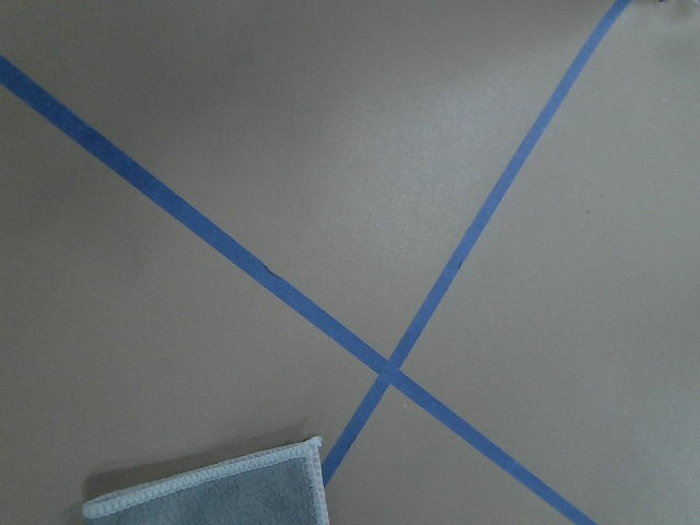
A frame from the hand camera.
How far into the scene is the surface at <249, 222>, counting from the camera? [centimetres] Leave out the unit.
27.5

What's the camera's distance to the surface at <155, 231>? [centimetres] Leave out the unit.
25.6

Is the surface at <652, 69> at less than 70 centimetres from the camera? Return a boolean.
true

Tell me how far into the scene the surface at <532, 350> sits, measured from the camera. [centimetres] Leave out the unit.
36.1

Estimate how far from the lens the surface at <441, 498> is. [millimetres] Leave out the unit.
329

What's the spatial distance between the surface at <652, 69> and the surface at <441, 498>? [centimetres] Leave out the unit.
37.2

